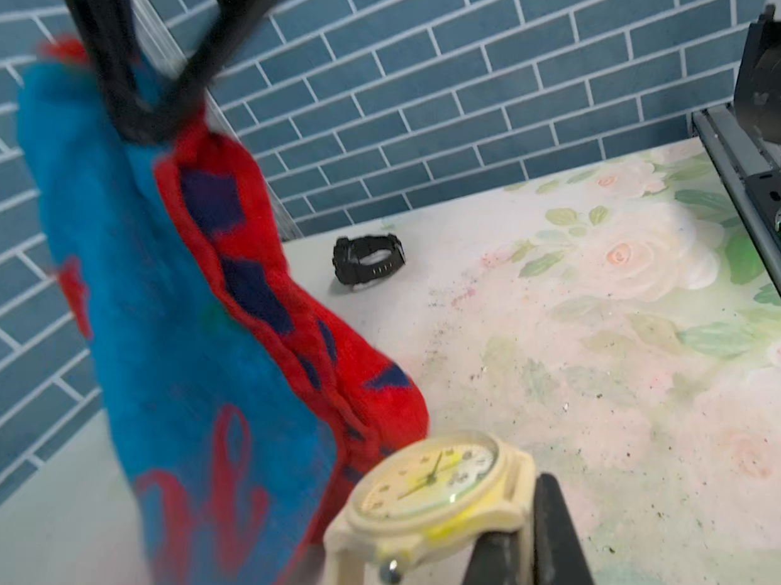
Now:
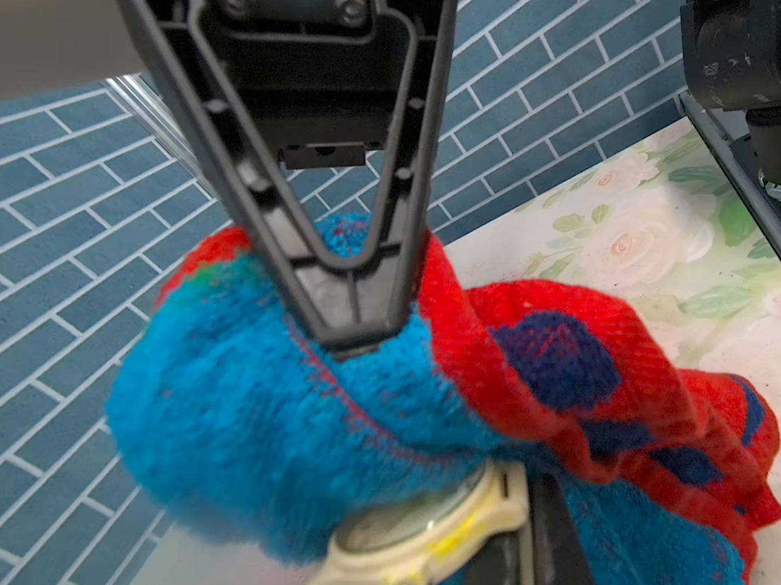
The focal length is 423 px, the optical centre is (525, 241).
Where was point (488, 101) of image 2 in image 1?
[499, 67]
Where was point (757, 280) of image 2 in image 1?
[762, 326]
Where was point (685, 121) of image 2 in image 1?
[696, 142]
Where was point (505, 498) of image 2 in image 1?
moved
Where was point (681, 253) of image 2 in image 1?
[683, 278]
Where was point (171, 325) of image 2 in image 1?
moved
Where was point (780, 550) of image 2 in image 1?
out of view
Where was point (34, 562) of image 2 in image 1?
out of view
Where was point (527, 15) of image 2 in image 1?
out of view
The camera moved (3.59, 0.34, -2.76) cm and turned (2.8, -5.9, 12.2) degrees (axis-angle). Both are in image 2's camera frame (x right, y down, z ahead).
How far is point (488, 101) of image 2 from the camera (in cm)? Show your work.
Match in image 1: (499, 67)
Lens distortion: small, but non-square pixels can throw off triangulation
Depth by eye: about 62.0 cm
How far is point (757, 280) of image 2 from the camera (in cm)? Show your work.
Match in image 1: (762, 326)
Lens distortion: small
Without the rotation = (762, 326) rotated by (-2.8, 5.9, -12.2) degrees = (841, 293)
Parallax in x = 841 - 757 = 84 px
Pixels from centre = 841 - 525 = 316 px
Depth = (focal length * move right - pixels from centre * move ahead) / parallax = (423 * 3.59 - 316 * (-2.76)) / 84 = (1518.57 - (-872.16)) / 84 = 2390.73 / 84 = 28.5 cm
